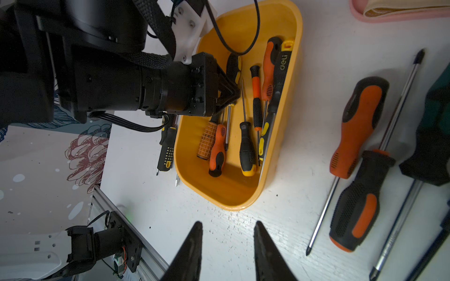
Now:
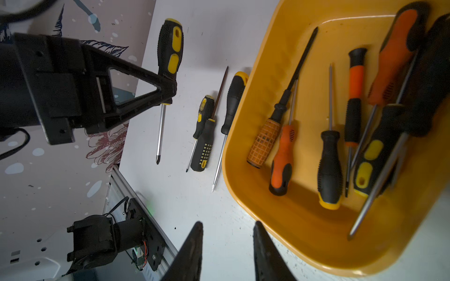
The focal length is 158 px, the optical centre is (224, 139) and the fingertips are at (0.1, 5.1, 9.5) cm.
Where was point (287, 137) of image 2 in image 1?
[219, 133]
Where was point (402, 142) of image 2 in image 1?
[273, 120]
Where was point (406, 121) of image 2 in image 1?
[275, 107]
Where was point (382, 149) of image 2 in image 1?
[268, 127]
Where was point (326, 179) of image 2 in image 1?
[243, 154]
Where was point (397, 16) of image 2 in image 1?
[267, 45]
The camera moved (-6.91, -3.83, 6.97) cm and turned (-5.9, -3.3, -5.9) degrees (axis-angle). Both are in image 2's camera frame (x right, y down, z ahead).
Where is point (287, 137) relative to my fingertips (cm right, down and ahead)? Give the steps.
Same point in image 1: (219, 133)
Lens distortion: small
Without the rotation = (219, 133) rotated by (5.9, 3.3, 5.9) degrees = (230, 117)
Disparity in x = 230 - 287 = -57 px
Pixels from centre = 230 - 224 = 6 px
Depth = (focal length × move right - pixels from centre × move ahead) / disparity = (158 × (-6.91) - 6 × 6.97) / (-57) = (-1091.78 - 41.82) / (-57) = -1133.6 / (-57) = 19.9 cm
Right of the camera = (x - centre x) × depth / focal length = (287 - 224) × 19.9 / 158 = 7.9 cm
Down from the camera = (y - centre y) × depth / focal length = (137 - 139) × 19.9 / 158 = -0.3 cm
Offset = (right, down, depth) - fingertips = (7.9, -0.3, 19.9) - (0.1, 5.1, 9.5) = (7.8, -5.4, 10.4) cm
Between the fingers? no
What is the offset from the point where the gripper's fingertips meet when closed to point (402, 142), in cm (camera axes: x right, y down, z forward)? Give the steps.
Same point in image 1: (273, 120)
Lens distortion: small
Without the rotation = (273, 120) rotated by (5.9, 3.3, 5.9) degrees = (287, 109)
Disparity in x = 287 - 402 = -115 px
Pixels from centre = 287 - 224 = 63 px
Depth = (focal length × move right - pixels from centre × move ahead) / disparity = (158 × (-6.91) - 63 × 6.97) / (-115) = (-1091.78 - 439.11) / (-115) = -1530.89 / (-115) = 13.3 cm
Right of the camera = (x - centre x) × depth / focal length = (402 - 224) × 13.3 / 158 = 15.0 cm
Down from the camera = (y - centre y) × depth / focal length = (142 - 139) × 13.3 / 158 = 0.3 cm
Offset = (right, down, depth) - fingertips = (15.0, 0.3, 13.3) - (0.1, 5.1, 9.5) = (14.9, -4.8, 3.8) cm
Between the fingers? no
